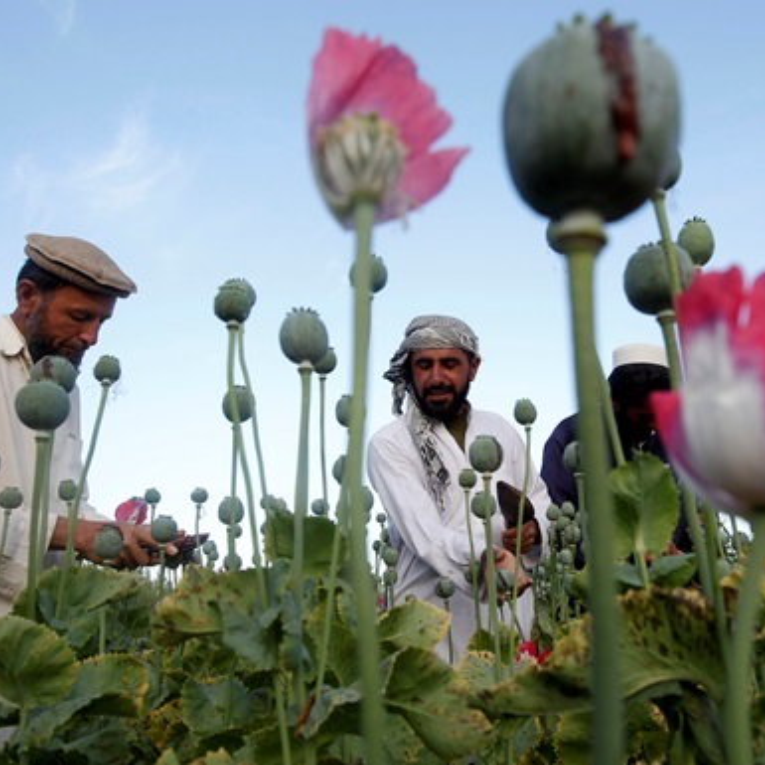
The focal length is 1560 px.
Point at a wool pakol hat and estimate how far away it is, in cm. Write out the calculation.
Location: (80, 265)
Edges: (26, 239), (136, 291)
Span in the image = sqrt((136 - 26)**2 + (291 - 239)**2) = 122 px
True span ~ 28.2 cm
Depth = focal length * true span / span in the image = 1560 * 28.2 / 122 = 360.6 cm
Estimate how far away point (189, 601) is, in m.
2.09
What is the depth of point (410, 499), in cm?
415.0
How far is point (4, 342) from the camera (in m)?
3.44
